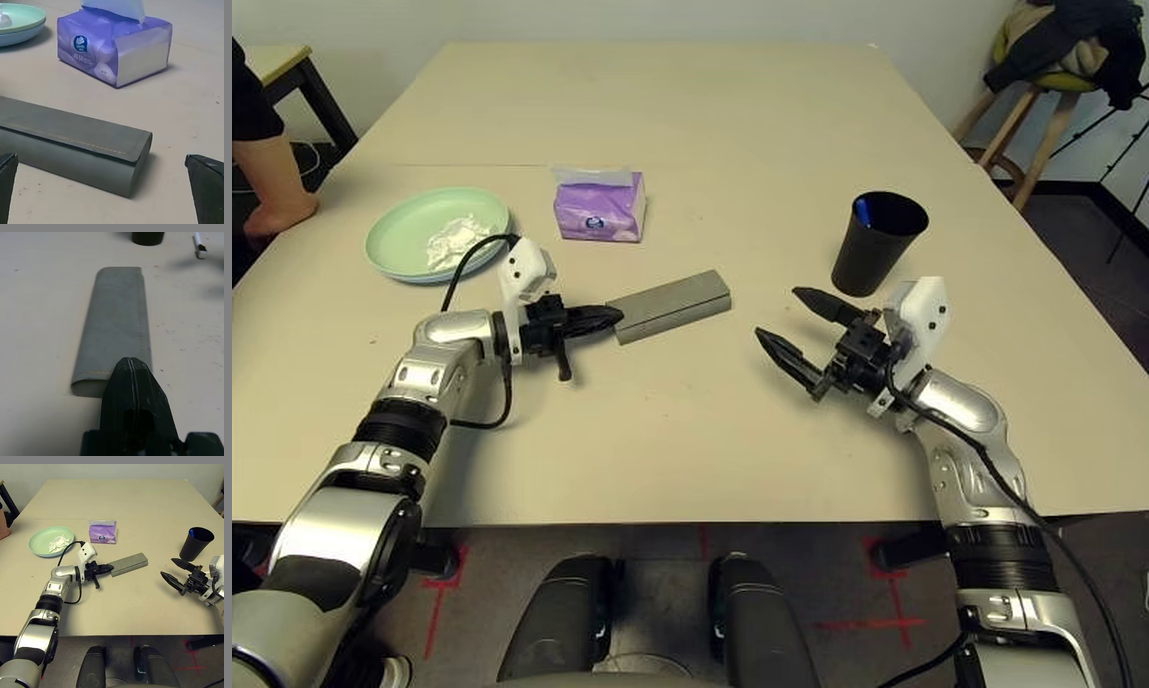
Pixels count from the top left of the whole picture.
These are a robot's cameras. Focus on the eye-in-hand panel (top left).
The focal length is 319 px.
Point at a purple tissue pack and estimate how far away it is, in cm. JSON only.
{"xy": [115, 47], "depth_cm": 35.4}
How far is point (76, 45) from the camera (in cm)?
39.6
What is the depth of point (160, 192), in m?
0.232
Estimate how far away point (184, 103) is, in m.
0.348
